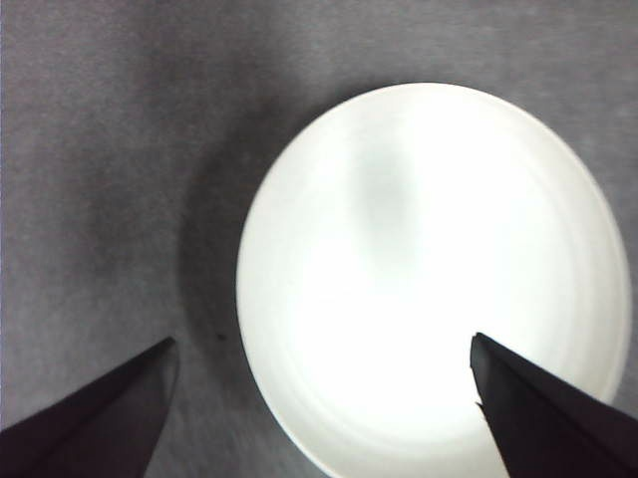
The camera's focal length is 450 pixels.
What is the depth value of the white plate located at (429,280)? No need to be exact. -> Roughly 244mm from the viewpoint.
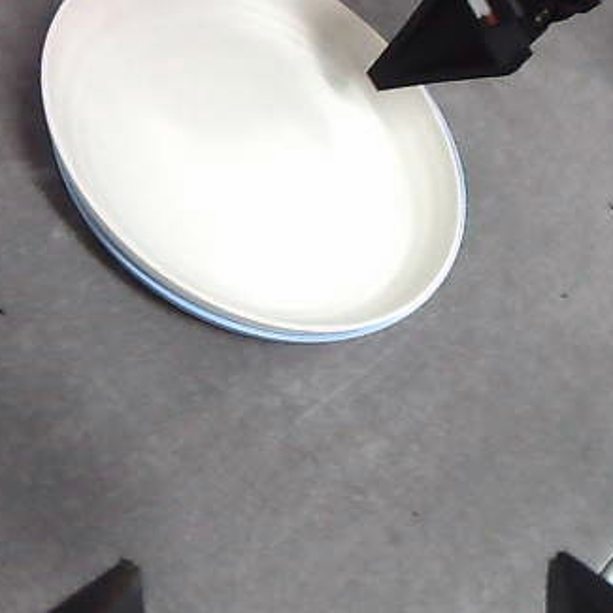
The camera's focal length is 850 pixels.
What is the depth value of the plates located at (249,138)? No need to be exact. -> Roughly 420mm from the viewpoint.
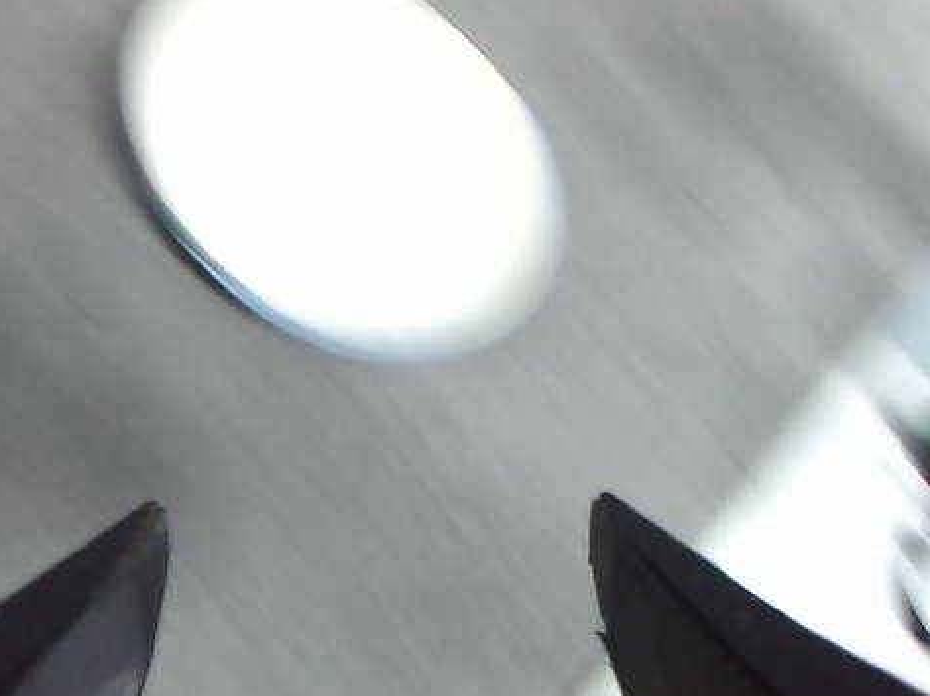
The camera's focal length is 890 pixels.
What is the depth value of the white plate located at (339,154)? No need to be exact. -> Roughly 439mm from the viewpoint.
